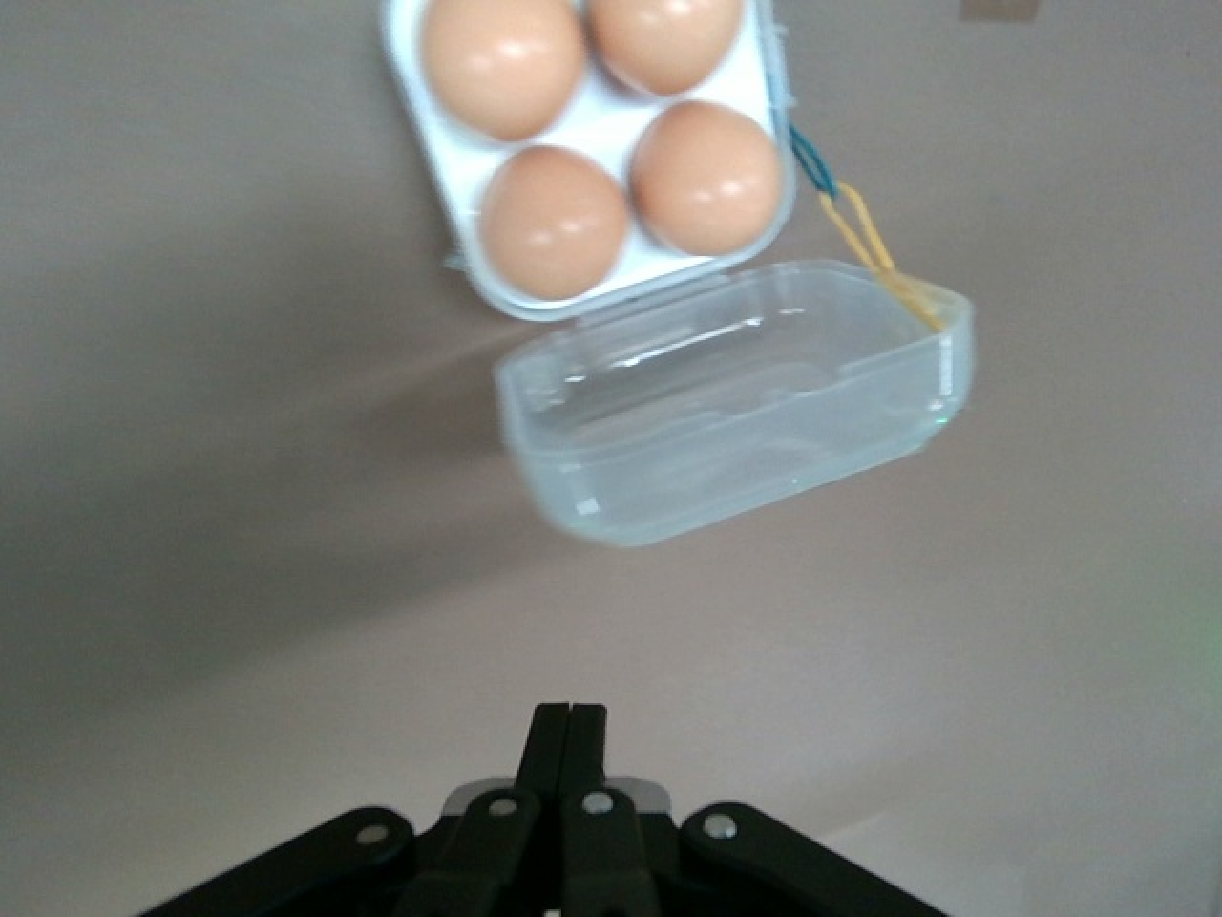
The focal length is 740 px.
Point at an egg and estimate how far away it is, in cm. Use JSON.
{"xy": [503, 62], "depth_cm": 17.4}
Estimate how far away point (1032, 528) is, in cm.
35.8
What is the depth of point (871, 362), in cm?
14.9
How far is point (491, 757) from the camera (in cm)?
34.6
